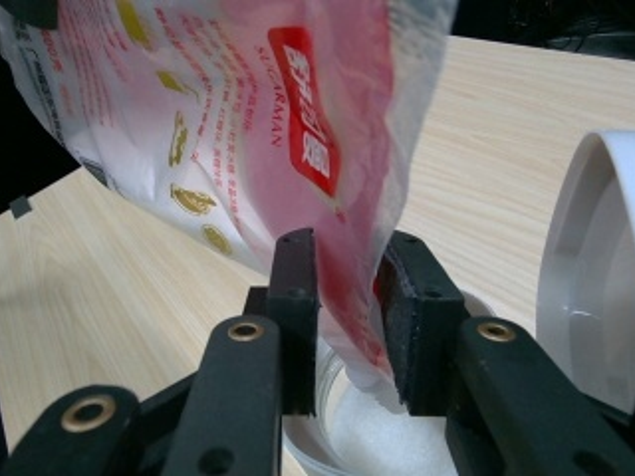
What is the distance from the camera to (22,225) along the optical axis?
47.9 cm

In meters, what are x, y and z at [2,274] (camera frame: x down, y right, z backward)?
(0.037, -0.315, -0.422)

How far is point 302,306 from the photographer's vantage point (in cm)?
7.4

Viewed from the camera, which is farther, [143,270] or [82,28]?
[143,270]

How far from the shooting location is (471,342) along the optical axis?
0.067 m

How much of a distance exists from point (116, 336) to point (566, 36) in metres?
1.894

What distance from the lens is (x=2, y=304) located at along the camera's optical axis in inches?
15.30

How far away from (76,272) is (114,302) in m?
0.071

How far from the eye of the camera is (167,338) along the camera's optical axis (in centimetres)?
31.3

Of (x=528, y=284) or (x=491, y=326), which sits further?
(x=528, y=284)

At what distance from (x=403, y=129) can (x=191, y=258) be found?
32.4 centimetres

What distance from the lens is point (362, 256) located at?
0.290ft

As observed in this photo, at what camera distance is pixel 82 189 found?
0.500 m

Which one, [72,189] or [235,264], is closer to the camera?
[235,264]

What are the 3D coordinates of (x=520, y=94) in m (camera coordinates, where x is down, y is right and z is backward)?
(-0.139, 0.196, -0.418)

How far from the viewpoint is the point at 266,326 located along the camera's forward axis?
0.232 feet

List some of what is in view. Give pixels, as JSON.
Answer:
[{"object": "bag", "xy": [227, 127]}]

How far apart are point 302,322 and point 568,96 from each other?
0.425 meters
